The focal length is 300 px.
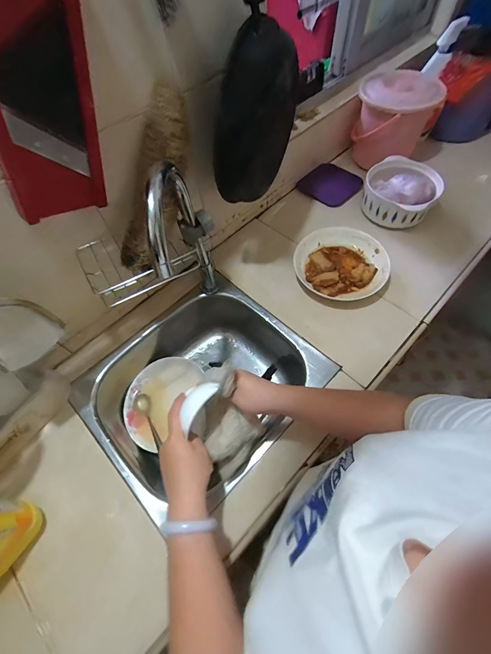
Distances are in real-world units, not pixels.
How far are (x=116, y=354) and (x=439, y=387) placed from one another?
594 millimetres

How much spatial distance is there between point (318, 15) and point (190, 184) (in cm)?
238.6

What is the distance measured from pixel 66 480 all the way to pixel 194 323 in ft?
1.580

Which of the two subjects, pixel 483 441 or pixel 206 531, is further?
pixel 206 531

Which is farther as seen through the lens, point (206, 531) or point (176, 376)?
point (176, 376)

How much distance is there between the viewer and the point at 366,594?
0.206 m

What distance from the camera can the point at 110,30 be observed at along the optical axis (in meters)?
0.365

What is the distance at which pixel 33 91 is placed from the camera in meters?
0.311

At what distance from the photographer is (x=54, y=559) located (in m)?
0.473

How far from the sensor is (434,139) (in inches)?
40.58

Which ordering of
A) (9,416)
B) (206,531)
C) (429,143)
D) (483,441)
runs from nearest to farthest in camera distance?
(483,441), (206,531), (9,416), (429,143)

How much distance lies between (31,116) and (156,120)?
17.0 cm

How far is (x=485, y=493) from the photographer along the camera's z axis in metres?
0.208

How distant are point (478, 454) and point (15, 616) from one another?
0.631 metres

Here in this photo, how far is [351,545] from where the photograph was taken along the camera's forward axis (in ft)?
0.763

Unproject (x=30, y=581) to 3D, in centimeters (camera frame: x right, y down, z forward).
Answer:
(-32.5, 38.6, 44.9)

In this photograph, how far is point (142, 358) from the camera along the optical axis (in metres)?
0.793

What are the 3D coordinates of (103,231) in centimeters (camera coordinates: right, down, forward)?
(-24.3, -16.4, 50.7)

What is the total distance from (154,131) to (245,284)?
352 mm

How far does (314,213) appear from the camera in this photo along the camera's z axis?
0.867 meters

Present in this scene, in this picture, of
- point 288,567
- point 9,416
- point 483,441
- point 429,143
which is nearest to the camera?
point 483,441

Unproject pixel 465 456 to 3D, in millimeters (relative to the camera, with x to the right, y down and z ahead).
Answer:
(178, 105, 240)

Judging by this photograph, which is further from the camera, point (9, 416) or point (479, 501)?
point (9, 416)
